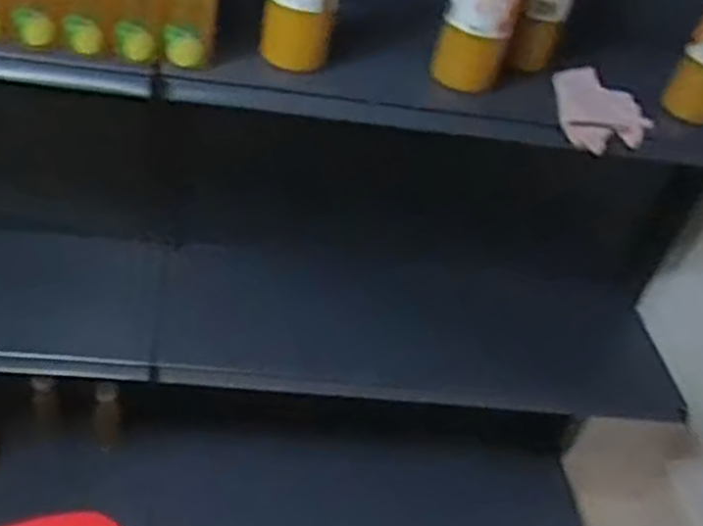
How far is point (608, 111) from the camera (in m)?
0.94
